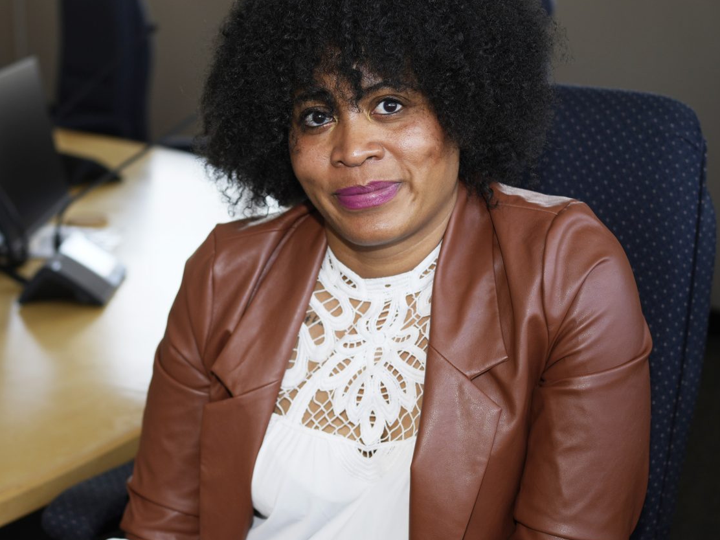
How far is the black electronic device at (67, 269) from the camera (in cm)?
190.9
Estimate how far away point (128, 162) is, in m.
2.256
